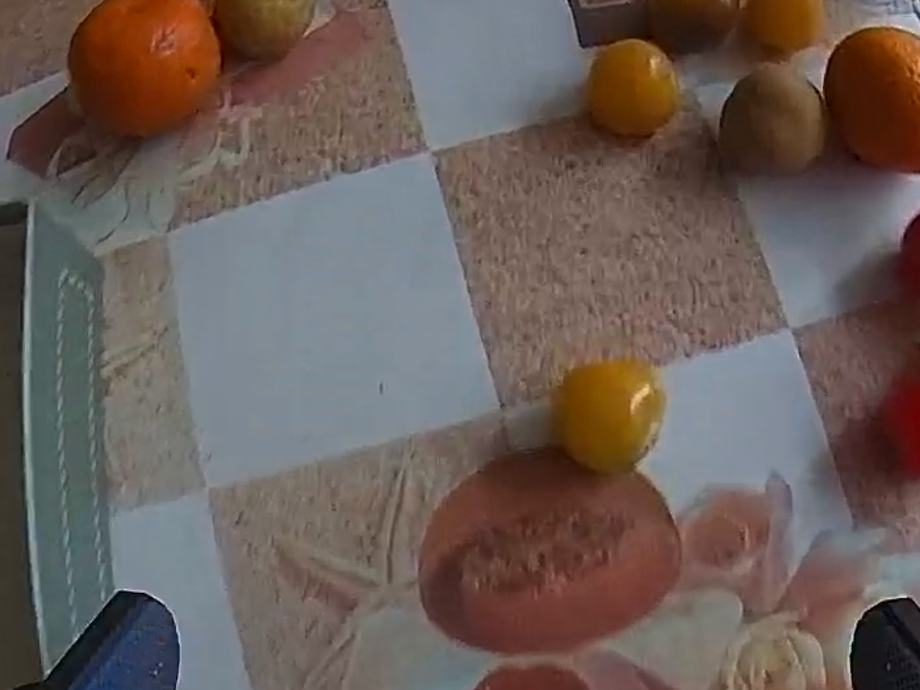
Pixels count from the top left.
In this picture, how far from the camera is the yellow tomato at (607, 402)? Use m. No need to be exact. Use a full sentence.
From the viewpoint of this photo, the yellow tomato at (607, 402) is 0.15 m away.

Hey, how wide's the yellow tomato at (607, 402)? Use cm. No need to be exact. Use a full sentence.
The yellow tomato at (607, 402) is approximately 2 cm in width.

